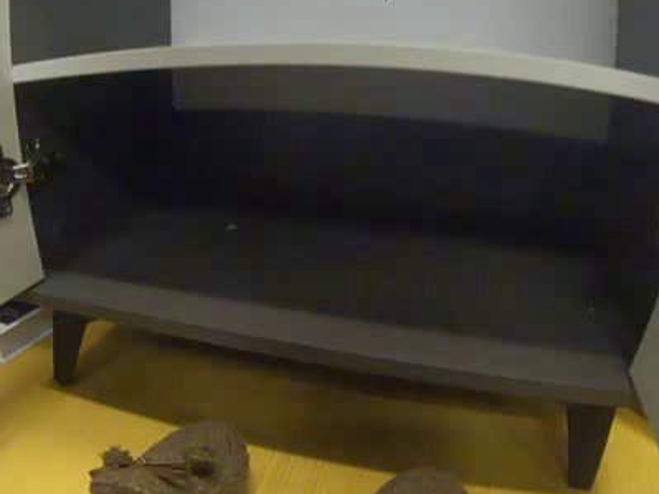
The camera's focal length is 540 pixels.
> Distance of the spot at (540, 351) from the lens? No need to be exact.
32 cm
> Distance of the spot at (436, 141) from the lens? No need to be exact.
53 cm
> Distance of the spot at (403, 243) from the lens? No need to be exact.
48 cm
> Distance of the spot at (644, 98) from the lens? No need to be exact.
23 cm
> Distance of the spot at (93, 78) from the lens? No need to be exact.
42 cm
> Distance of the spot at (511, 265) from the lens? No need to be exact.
44 cm
